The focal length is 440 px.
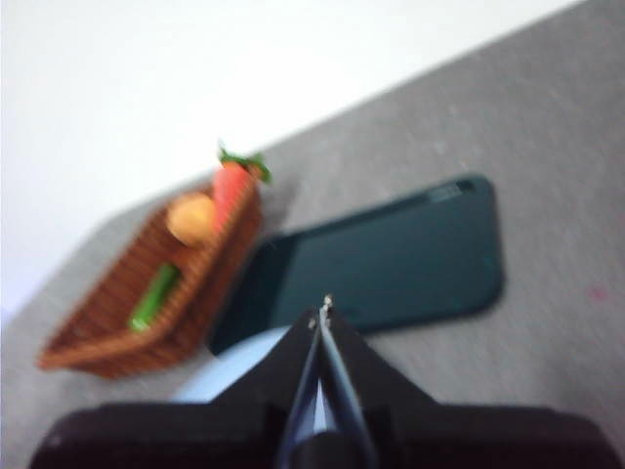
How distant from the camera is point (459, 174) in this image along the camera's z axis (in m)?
0.431

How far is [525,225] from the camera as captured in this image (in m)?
0.332

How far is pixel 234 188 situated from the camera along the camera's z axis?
522 mm

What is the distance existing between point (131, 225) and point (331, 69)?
19.91 inches

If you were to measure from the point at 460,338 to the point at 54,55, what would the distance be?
867mm

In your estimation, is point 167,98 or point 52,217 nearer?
point 167,98

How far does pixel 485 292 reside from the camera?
29.6 centimetres

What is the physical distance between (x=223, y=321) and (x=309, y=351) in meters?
0.352

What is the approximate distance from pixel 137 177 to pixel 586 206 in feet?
2.844

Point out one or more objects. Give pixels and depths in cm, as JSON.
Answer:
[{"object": "dark flat tray", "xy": [391, 258], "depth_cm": 37.8}]

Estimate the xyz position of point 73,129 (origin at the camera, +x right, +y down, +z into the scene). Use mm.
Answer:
(-498, -210, 895)

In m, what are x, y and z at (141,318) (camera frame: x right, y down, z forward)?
(-0.182, 0.086, 0.449)

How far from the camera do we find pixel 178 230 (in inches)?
21.90

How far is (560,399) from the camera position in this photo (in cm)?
22.5

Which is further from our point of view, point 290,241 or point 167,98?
point 167,98

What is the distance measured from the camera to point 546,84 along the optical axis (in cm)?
48.0

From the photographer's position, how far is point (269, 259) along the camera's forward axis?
19.19 inches

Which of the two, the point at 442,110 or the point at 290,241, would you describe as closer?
the point at 290,241
